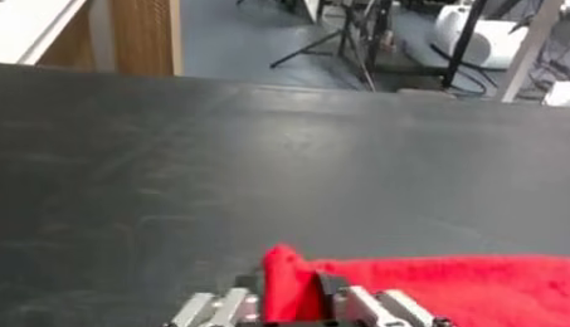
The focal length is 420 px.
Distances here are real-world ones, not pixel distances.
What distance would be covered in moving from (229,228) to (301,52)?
230.3 centimetres

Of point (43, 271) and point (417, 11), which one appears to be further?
point (417, 11)

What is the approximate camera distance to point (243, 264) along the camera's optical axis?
0.23 m

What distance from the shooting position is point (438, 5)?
3.59 metres

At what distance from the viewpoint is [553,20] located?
4.836 ft

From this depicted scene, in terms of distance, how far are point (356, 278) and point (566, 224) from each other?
0.17 metres

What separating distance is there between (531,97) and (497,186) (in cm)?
236.5

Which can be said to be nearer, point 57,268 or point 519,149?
point 57,268

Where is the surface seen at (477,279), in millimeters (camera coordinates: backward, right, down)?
(-233, 110, 66)

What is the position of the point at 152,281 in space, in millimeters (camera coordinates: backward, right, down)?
(-213, -70, 62)

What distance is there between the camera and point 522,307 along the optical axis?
0.22 m

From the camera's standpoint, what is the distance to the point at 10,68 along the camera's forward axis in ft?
1.17

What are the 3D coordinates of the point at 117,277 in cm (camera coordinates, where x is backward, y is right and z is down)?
(-21.2, -8.8, 6.0)

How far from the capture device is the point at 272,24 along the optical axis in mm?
2814

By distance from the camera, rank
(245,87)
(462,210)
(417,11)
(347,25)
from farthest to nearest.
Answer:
(417,11)
(347,25)
(245,87)
(462,210)

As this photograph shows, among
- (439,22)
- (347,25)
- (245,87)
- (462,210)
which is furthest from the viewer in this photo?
(439,22)

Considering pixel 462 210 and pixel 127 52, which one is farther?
pixel 127 52

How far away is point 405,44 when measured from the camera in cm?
282.7

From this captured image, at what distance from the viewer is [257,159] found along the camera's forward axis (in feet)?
1.01

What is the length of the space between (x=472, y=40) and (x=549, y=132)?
7.907 feet

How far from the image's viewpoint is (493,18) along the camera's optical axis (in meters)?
2.70

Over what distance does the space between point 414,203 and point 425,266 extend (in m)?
0.06

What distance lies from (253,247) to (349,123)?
0.542 ft
